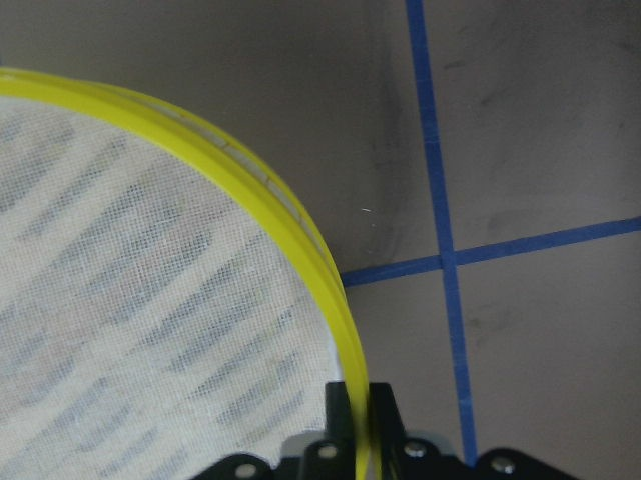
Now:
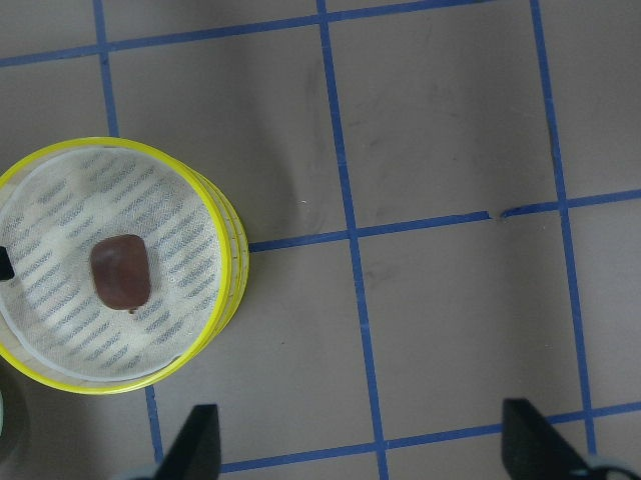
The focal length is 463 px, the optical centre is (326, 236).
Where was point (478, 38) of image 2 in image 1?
out of view
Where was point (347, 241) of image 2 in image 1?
[438, 273]
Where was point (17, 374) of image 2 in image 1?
out of view
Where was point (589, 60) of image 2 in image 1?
out of view
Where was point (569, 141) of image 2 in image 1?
out of view
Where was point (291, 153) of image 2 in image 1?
[342, 124]
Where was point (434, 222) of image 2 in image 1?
[580, 234]
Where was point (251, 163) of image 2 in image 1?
[270, 145]
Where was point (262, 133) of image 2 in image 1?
[288, 88]
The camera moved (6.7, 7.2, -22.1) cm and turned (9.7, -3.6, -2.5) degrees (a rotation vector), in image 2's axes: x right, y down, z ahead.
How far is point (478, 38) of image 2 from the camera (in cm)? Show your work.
Match in image 1: out of view, so can't triangulate
Depth by eye: about 50.8 cm
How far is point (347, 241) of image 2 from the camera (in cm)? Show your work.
Match in image 1: (438, 273)
Lens distortion: small
Corrected for the turn = (438, 273) rotated by (-9.7, 3.6, 2.5) degrees = (470, 361)
Disparity in x = 470 - 347 = 123 px
Pixels from centre = 470 - 326 = 144 px
Depth = (focal length * move right - pixels from centre * move ahead) / disparity = (463 * 6.7 - 144 * (-22.1)) / 123 = (3102.1 - (-3182.4)) / 123 = 6284.5 / 123 = 51.1 cm
